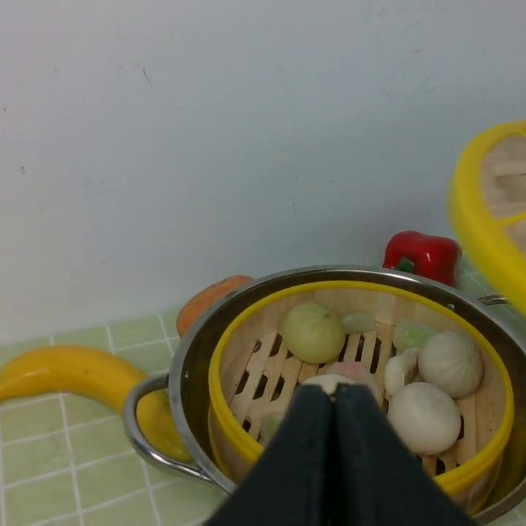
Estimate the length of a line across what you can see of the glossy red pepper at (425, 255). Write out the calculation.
Real size ≈ 7.1 cm
Edges: (387, 244), (457, 264)
Size in the image = √((457 - 387)² + (264 - 244)²) = 73 px
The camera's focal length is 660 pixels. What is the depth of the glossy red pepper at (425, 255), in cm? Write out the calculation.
Depth = focal length × real size / size in the image = 660 × 7.1 / 73 = 64.2 cm
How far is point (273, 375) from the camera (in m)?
0.502
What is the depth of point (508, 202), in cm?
38.8
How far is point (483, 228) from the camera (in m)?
0.367
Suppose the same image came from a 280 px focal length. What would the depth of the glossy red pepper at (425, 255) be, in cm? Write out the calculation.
Depth = focal length × real size / size in the image = 280 × 7.1 / 73 = 27.2 cm
